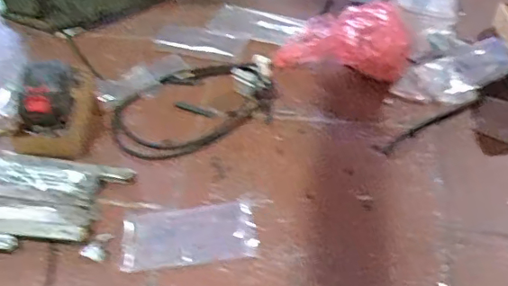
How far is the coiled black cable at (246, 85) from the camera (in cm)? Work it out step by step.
Endpoints: (112, 135), (273, 82)
Actual span ≈ 29.9 cm
Apparent span = √((273 - 112)² + (135 - 82)²) = 169 px
Focal length ≈ 540 px
Distance = focal length × actual span / apparent span = 540 × 29.9 / 169 = 95.5 cm
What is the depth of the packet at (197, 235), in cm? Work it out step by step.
Endpoints: (121, 245), (256, 228)
Actual span ≈ 19.9 cm
Apparent span = √((256 - 121)² + (245 - 228)²) = 136 px
Distance = focal length × actual span / apparent span = 540 × 19.9 / 136 = 79.0 cm
